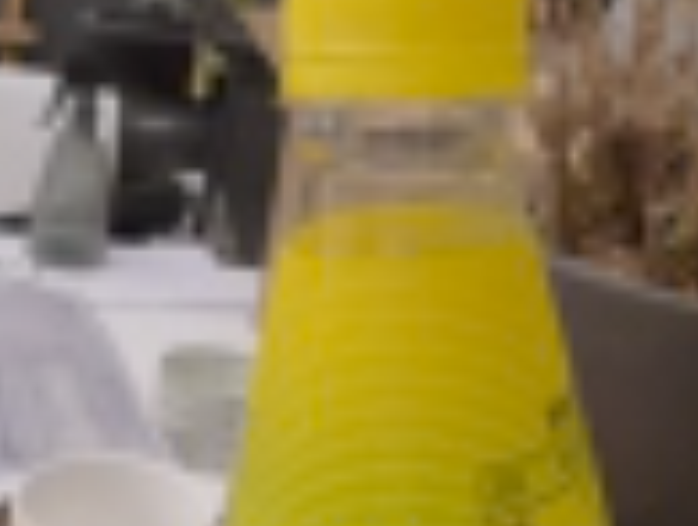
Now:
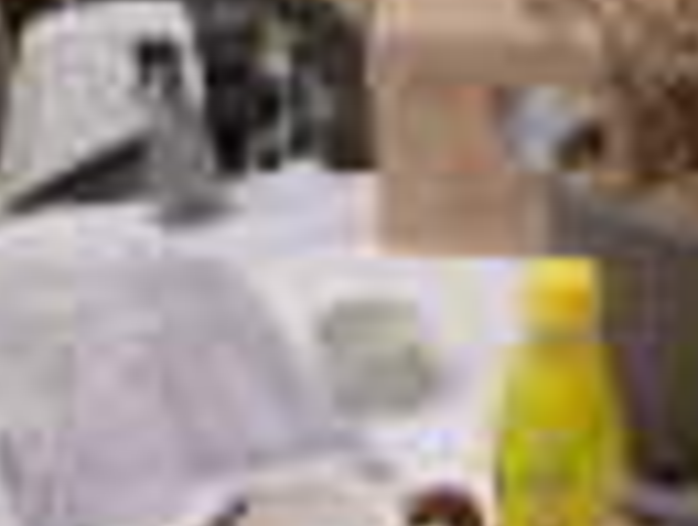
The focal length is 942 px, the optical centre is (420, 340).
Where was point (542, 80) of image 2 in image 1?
hidden
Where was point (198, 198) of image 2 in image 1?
[78, 245]
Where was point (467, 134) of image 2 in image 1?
hidden
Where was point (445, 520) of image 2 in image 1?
out of view
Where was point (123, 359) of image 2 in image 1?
out of view
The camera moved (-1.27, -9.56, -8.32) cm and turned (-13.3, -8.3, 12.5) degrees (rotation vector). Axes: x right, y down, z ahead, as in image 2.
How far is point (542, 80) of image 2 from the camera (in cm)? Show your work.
In image 1: hidden, so can't triangulate
Depth by eye: about 81.8 cm
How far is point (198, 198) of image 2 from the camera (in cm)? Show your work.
In image 1: (78, 245)
Lens distortion: too large to triangulate
Depth by eye: about 99.0 cm
